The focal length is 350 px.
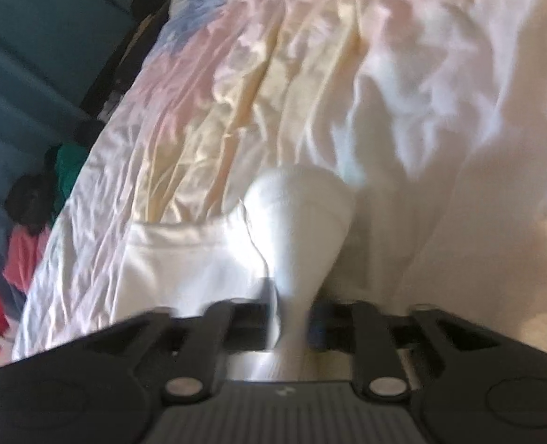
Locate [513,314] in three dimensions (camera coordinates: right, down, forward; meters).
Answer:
(0.094, 0.038, 0.111)

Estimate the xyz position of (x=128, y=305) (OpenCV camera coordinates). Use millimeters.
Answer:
(-117, 67, 260)

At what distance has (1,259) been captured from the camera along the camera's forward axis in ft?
3.819

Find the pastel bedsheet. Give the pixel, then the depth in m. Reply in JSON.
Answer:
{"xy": [328, 54], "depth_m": 0.260}

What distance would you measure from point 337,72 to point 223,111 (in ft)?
0.460

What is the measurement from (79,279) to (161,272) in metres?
0.222

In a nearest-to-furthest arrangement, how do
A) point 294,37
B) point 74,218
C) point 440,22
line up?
point 440,22 < point 294,37 < point 74,218

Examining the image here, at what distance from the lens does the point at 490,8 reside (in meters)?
0.162

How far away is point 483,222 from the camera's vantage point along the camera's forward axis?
0.432 ft

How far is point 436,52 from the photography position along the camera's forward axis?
183mm

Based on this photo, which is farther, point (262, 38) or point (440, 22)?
point (262, 38)

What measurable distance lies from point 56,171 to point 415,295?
1.254 m

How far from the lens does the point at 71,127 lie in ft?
4.574

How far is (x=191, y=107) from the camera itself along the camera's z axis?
0.396 metres

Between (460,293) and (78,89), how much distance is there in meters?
1.733

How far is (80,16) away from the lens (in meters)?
1.308

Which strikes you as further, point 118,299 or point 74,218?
point 74,218

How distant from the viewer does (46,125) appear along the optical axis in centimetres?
130.7
